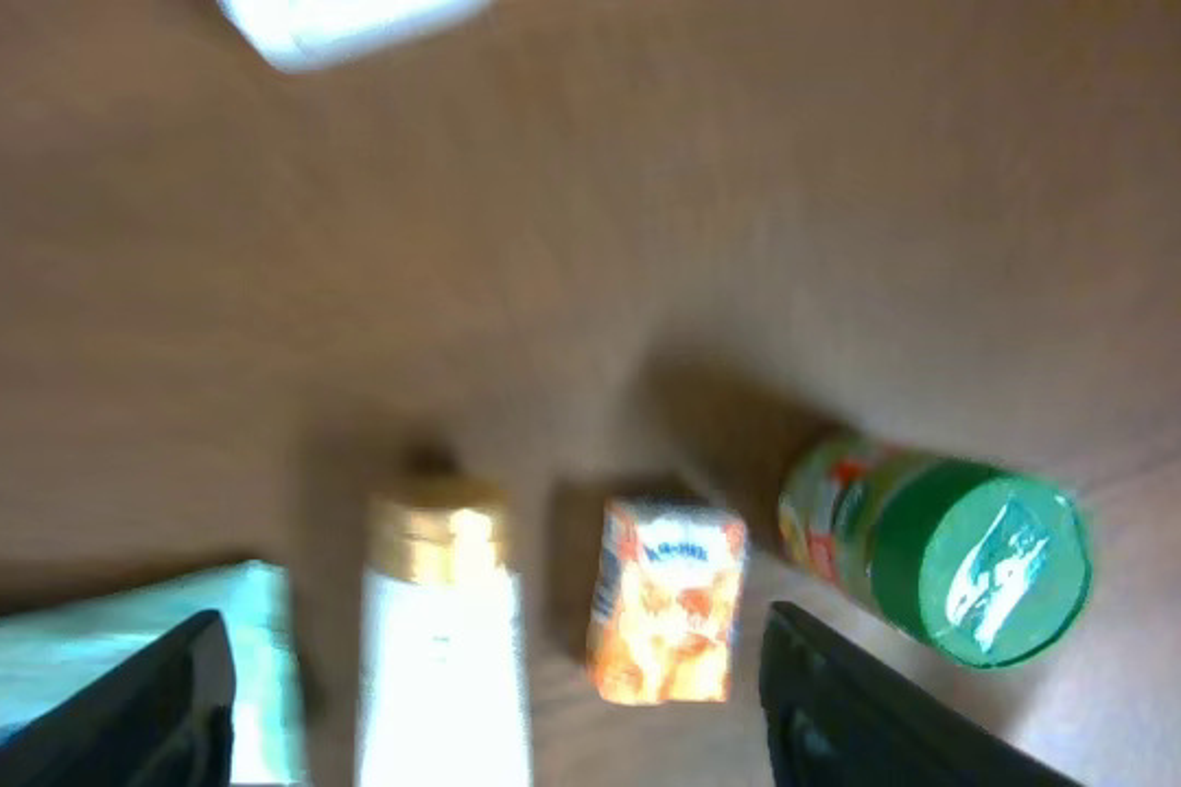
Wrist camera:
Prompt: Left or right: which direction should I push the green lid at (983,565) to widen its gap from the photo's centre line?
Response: right

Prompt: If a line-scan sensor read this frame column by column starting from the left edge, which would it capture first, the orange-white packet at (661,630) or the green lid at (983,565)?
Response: the orange-white packet

